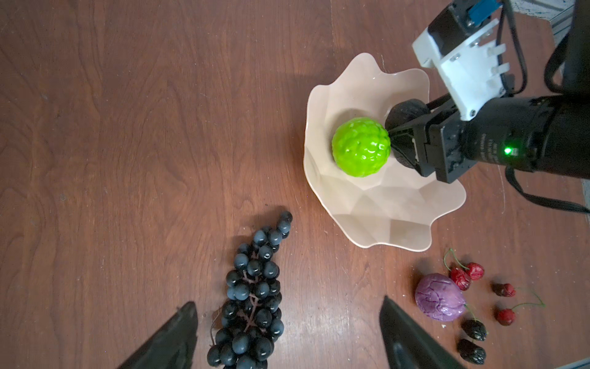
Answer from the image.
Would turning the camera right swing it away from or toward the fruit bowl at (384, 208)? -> Toward.
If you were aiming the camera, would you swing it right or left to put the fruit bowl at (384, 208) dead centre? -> Right.
